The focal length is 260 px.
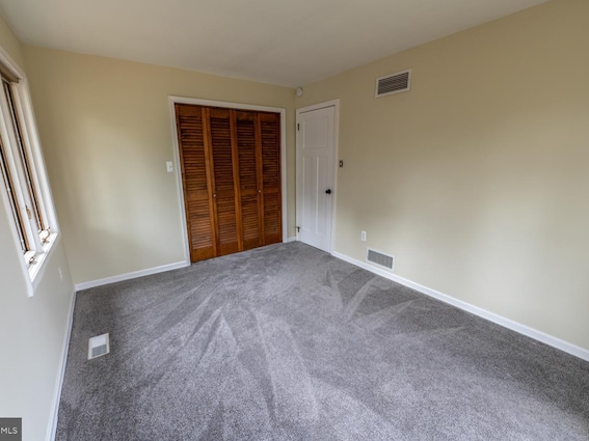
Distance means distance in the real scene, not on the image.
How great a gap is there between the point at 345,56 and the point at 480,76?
4.09 feet

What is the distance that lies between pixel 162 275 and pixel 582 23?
4.18 meters

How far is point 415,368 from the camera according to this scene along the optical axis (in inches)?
71.7

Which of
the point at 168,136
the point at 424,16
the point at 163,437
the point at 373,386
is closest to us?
the point at 163,437

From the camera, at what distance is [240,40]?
2297mm

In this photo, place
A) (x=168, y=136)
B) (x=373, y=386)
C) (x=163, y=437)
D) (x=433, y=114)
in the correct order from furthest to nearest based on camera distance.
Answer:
1. (x=168, y=136)
2. (x=433, y=114)
3. (x=373, y=386)
4. (x=163, y=437)

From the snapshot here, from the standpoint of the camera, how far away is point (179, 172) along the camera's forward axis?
315 centimetres

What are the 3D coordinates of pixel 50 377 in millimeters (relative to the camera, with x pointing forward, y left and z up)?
(1451, 1421, -911)

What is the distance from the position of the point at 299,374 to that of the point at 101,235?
101 inches

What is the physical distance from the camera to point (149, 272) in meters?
3.16

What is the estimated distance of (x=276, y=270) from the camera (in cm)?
331

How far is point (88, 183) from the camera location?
8.71 ft

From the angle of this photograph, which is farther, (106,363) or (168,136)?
(168,136)

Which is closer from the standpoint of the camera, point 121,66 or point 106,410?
point 106,410

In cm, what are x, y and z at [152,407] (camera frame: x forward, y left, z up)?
(148, 83, -109)

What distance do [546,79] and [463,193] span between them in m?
0.92

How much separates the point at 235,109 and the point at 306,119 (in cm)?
105

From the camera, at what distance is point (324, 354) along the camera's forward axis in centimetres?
194

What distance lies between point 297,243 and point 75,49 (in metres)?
3.52

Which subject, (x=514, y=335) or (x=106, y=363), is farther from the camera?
(x=514, y=335)

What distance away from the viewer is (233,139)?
11.4 feet

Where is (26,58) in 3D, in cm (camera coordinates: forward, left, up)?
(225, 243, 147)

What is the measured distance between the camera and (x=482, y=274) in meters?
2.38
